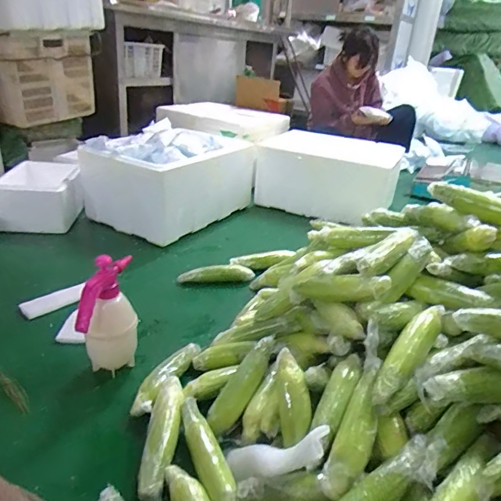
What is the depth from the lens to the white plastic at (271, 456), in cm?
69.5
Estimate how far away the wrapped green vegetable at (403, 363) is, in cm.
76.5
